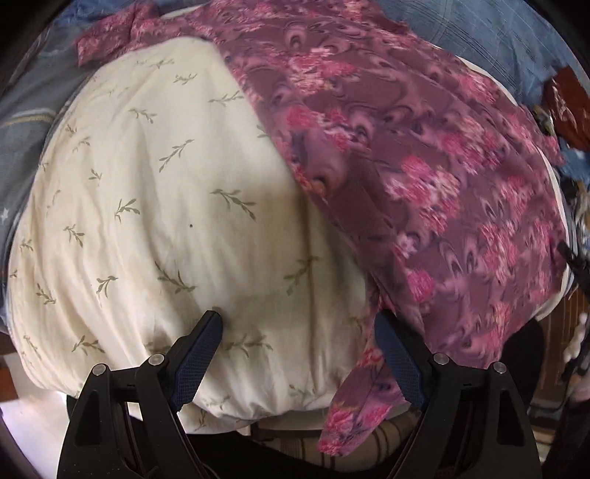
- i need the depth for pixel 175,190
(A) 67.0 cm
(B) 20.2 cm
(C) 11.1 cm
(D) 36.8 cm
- C
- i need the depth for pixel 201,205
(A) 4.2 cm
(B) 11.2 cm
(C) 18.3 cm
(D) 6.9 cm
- B
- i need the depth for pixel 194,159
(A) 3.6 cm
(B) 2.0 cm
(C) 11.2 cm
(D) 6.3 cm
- C
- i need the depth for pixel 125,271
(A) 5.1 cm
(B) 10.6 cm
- B
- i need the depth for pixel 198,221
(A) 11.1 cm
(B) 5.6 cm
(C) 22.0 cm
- A
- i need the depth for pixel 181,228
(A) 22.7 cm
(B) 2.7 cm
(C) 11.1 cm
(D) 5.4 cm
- C
